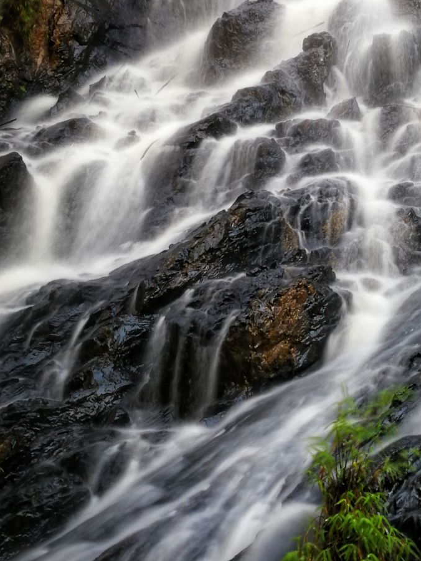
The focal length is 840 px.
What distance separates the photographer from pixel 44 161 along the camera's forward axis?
8343 mm

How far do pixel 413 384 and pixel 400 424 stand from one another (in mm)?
405

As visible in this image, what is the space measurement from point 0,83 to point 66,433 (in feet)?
18.9

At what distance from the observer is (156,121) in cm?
899

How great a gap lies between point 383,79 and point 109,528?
19.8 ft

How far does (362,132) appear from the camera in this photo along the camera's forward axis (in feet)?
26.0

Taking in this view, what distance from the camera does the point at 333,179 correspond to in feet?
23.2

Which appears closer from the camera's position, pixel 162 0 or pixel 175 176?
pixel 175 176

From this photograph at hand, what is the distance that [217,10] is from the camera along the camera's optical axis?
1131cm

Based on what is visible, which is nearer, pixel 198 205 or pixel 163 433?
pixel 163 433

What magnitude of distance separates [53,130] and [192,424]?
469 centimetres

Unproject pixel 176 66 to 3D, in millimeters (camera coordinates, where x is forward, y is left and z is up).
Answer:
(10196, 426, 2635)

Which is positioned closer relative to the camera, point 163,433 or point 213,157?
point 163,433

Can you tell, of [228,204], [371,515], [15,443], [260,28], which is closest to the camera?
[371,515]

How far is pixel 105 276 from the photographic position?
6.60 metres

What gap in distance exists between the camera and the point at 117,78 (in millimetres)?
10018

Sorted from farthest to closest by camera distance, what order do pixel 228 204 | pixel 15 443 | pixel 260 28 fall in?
pixel 260 28, pixel 228 204, pixel 15 443

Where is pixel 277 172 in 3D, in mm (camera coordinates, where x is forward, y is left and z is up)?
(7423, -595, 961)

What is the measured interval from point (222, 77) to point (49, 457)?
6.11 m

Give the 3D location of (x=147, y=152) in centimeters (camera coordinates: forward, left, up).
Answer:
(811, 61, 124)

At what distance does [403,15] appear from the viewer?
9.34m

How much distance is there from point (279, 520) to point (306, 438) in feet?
2.28

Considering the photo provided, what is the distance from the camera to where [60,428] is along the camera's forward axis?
16.4 ft
